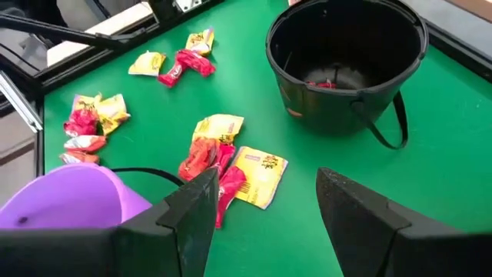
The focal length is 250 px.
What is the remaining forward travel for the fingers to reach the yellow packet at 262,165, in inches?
9 in
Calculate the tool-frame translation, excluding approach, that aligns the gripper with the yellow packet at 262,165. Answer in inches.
Right by 1 in / down by 4 in
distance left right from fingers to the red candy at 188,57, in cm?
Left by 12 cm
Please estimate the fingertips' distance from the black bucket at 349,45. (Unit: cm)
35 cm
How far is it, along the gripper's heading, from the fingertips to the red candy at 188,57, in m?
0.43 m
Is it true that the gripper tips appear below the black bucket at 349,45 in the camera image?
Yes
